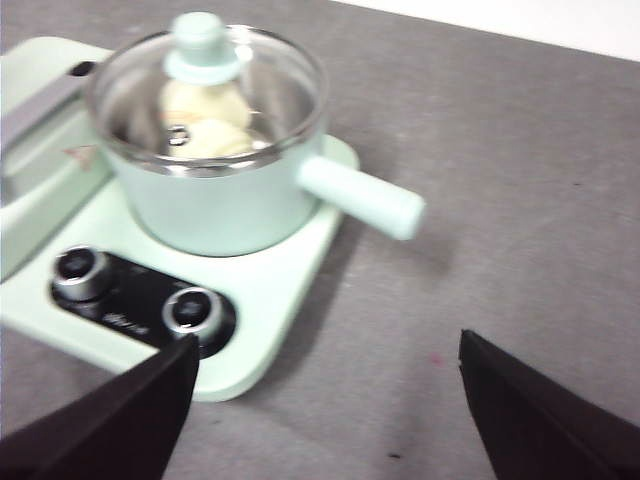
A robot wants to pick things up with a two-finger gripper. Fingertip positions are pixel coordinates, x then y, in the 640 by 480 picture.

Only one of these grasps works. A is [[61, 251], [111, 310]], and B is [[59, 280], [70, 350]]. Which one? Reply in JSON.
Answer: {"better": "A", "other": "finger_hits_object"}

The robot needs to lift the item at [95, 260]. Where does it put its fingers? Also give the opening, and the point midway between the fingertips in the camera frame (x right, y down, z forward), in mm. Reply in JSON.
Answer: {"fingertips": [[33, 263], [138, 298]], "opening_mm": 81, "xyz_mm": [-163, 28, 303]}

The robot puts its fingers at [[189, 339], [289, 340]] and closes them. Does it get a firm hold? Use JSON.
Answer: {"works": false, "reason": "finger_hits_object"}

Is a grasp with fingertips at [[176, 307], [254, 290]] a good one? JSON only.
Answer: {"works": false, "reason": "finger_hits_object"}

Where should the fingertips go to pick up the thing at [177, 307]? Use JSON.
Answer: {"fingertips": [[153, 341], [247, 305]]}

